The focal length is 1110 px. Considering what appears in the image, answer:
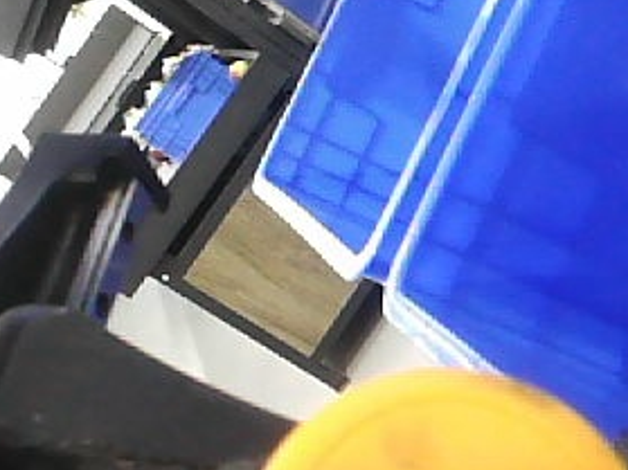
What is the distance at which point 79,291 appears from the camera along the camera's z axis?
0.611 feet

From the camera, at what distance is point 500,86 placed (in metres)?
0.538

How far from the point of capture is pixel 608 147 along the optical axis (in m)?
0.554

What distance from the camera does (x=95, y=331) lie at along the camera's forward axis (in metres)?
0.161

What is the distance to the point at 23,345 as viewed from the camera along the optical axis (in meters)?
0.160

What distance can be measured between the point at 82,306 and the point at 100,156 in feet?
0.091

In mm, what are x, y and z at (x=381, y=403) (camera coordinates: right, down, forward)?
(6, 16, 102)

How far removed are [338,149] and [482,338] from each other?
49.9 centimetres

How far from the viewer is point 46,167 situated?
194 millimetres

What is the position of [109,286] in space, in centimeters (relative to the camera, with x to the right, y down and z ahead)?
(-3.4, 0.9, 19.1)

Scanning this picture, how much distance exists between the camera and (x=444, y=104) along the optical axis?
1.938 ft

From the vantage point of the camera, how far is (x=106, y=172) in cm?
19.6

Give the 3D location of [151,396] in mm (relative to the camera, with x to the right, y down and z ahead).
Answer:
(-22, 22, 155)

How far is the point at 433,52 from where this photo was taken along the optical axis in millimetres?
1008

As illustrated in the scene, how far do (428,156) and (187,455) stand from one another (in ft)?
1.502
